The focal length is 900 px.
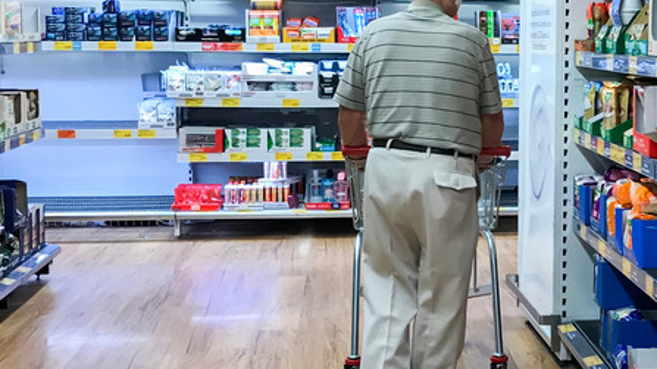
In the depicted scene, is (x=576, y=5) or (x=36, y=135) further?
(x=36, y=135)

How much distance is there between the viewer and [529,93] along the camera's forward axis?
433cm

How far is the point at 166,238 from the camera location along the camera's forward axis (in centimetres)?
651

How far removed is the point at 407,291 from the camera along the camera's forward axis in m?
3.28

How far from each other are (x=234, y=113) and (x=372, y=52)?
4030 millimetres

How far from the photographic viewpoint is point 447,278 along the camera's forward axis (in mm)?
3182

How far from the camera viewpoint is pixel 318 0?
693 cm

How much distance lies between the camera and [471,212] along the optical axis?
318 centimetres

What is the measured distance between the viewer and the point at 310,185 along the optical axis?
6578 mm

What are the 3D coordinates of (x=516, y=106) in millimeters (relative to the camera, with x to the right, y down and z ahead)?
(1416, -590, 6803)

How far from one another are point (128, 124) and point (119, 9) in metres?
0.86

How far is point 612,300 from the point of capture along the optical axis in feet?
11.7

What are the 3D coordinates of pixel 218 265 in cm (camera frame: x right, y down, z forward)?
(-70, 51, 574)

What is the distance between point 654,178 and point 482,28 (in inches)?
147

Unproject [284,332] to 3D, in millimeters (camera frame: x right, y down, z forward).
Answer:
(-217, 723, 4427)

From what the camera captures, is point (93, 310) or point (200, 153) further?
point (200, 153)

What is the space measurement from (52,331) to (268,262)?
5.59 feet

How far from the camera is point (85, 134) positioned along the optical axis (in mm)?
6442

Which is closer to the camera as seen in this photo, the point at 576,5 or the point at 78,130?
the point at 576,5

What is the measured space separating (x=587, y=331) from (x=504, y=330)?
2.12 feet

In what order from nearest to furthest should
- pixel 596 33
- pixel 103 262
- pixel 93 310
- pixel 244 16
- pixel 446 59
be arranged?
pixel 446 59 → pixel 596 33 → pixel 93 310 → pixel 103 262 → pixel 244 16

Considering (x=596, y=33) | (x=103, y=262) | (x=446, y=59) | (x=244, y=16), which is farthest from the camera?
(x=244, y=16)

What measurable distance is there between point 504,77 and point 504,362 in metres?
3.61
